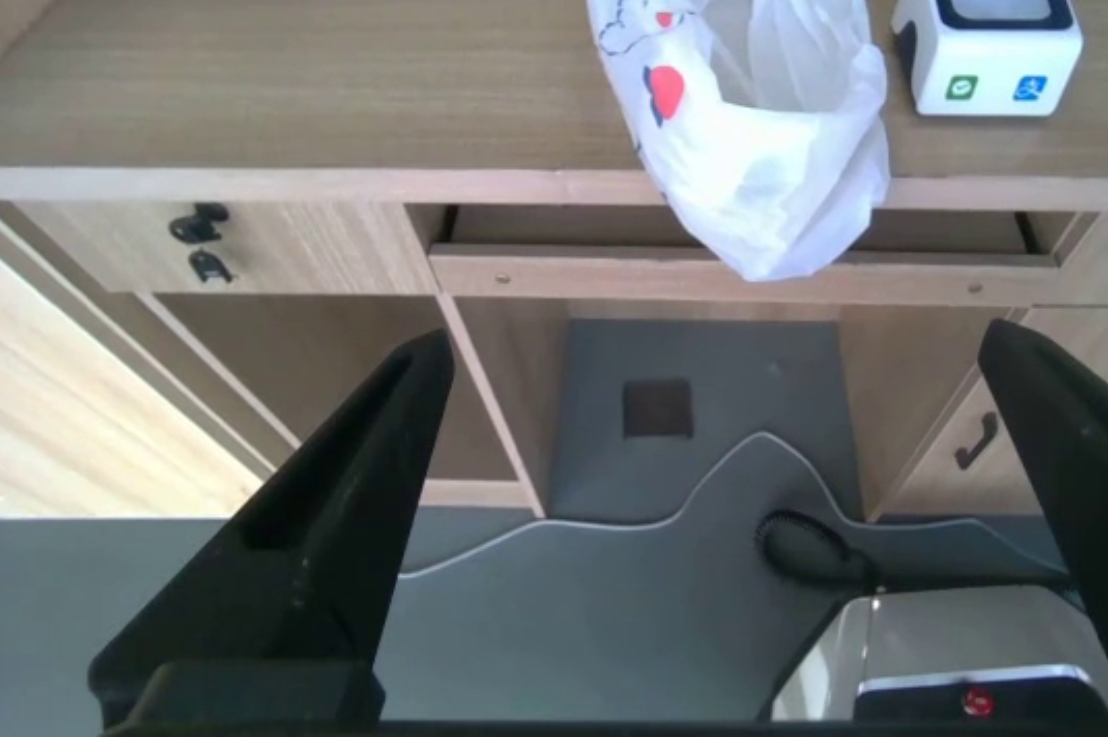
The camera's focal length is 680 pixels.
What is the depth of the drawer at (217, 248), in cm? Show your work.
Actual size: about 28.6 cm
Edges: (65, 248), (423, 248)
Size in pixels = 423 - 65 = 358 px
Distance from the camera = focal length * actual size / size in pixels = 680 * 28.6 / 358 = 54.3 cm
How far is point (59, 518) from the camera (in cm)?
101.6
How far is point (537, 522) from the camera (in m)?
1.05
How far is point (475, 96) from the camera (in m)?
0.48
